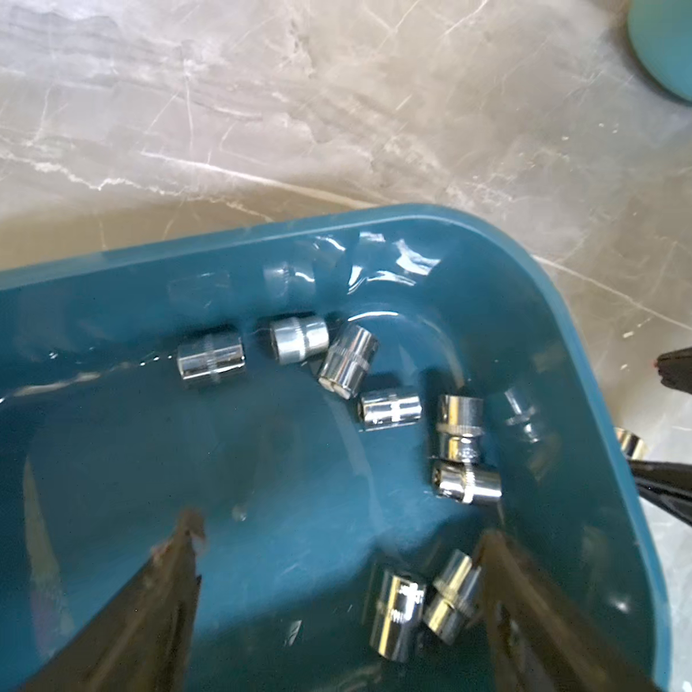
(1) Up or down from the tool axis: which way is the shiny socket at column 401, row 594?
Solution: Down
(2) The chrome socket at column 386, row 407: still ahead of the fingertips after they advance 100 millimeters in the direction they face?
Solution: No
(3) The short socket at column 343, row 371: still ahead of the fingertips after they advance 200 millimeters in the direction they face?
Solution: No
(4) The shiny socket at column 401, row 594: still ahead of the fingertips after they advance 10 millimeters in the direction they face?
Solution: Yes
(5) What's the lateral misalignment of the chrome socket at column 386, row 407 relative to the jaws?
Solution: 2 centimeters to the right
